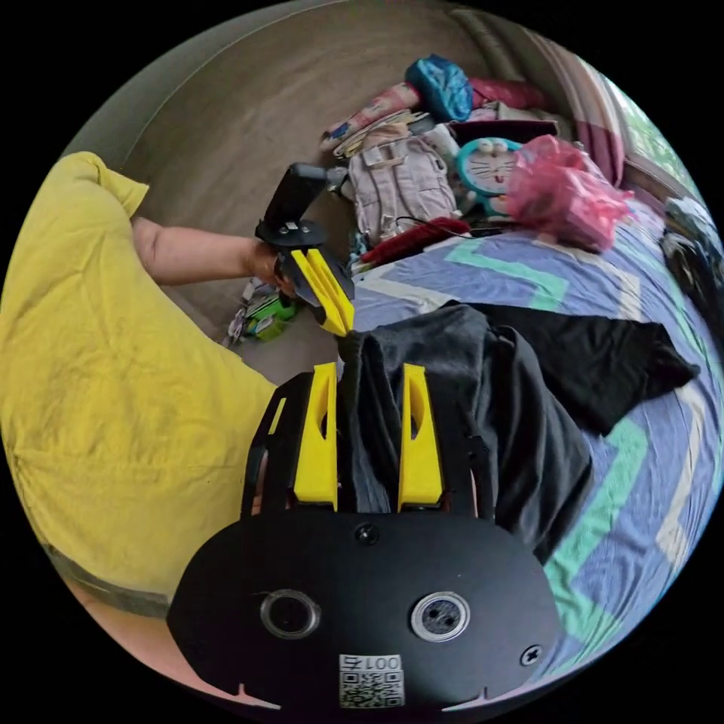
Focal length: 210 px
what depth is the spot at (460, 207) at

approximately 61.4cm

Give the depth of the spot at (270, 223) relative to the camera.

approximately 18.0cm

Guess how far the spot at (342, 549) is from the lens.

approximately 4.0cm

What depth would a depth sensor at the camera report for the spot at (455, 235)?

approximately 50.8cm

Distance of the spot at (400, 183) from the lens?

approximately 57.6cm

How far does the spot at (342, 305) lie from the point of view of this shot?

approximately 18.4cm

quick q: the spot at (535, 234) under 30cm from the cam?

no

